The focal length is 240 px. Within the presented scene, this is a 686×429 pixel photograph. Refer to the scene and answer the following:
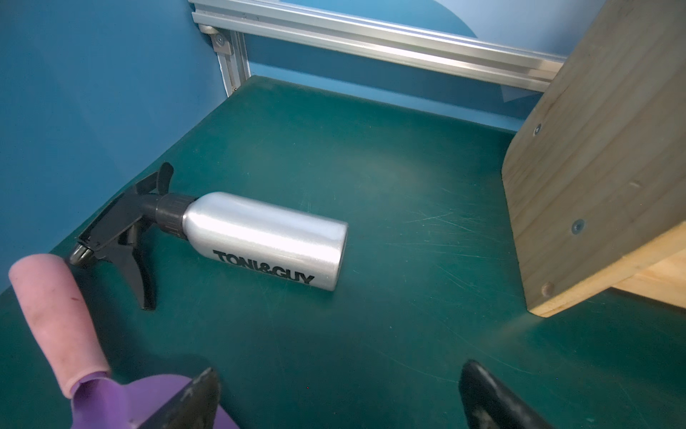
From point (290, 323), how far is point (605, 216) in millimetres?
204

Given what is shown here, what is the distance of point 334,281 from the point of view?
157 millimetres

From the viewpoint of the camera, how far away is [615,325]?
0.188 m

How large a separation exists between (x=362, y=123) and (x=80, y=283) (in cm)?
32.2

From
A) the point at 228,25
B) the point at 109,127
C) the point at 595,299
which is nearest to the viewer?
the point at 595,299

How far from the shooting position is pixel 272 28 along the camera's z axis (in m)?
0.301

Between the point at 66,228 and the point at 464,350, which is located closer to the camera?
the point at 464,350

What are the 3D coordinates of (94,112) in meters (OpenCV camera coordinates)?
(-0.231, -0.113, 0.229)

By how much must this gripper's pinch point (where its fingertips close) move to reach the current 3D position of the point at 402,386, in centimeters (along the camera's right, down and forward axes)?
(4.2, 3.6, 5.7)

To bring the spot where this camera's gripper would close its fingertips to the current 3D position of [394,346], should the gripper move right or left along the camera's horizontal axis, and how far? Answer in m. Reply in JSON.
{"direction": "right", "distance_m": 0.040}

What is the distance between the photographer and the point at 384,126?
1.084ft

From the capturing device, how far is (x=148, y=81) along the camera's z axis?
27.1 cm

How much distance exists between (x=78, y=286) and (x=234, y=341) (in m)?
0.108

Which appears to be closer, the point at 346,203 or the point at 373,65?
the point at 346,203

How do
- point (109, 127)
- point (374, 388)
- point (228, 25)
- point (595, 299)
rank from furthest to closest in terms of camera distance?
point (228, 25) > point (109, 127) > point (595, 299) > point (374, 388)

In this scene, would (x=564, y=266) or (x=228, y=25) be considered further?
(x=228, y=25)

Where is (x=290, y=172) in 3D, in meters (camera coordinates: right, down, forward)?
(-0.051, -0.065, 0.259)

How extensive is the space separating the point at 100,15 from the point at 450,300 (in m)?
0.386

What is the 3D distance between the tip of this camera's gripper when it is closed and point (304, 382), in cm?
6.5

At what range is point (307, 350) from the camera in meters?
0.158

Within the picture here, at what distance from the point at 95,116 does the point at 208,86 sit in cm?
16.0

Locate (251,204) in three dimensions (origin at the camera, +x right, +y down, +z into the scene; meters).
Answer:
(-0.060, -0.022, 0.168)

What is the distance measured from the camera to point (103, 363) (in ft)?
0.413

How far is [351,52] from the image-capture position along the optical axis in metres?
0.298

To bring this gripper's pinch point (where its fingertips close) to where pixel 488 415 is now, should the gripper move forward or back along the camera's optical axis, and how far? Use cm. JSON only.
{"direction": "back", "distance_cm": 2.0}

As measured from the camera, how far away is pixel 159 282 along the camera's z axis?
17.6 centimetres

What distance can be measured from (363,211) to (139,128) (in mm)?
267
